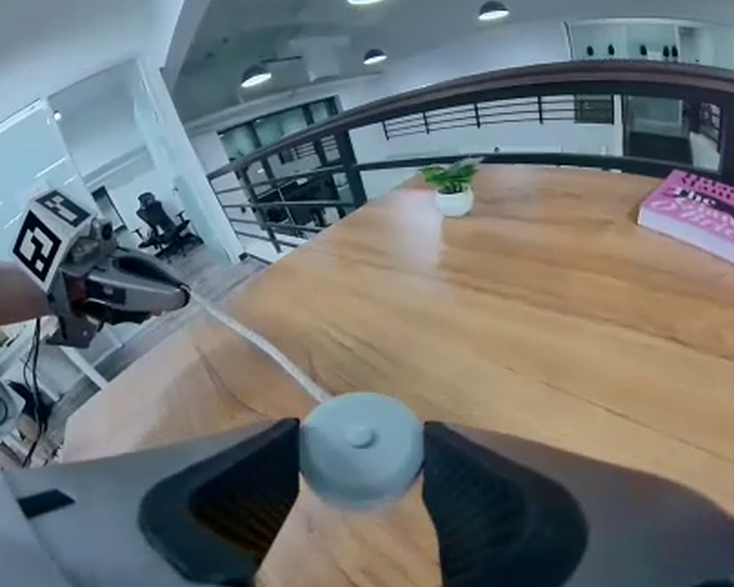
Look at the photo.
Compute the norm of the vector from the round tape measure case at (364, 444) to point (565, 358). (Unit: metres)

0.19 metres

is the camera less than 0.2 metres away from the round tape measure case at (364, 444)

Yes

Taking point (565, 358) as the reference, how far behind it is point (153, 189) in depth? (Unit: metres)

3.94 metres

If I'm looking through this camera, how far away is point (451, 126)? (Unit: metres)

5.70 metres

Given point (206, 117) and point (513, 135), return the one farther from the camera.

Point (513, 135)

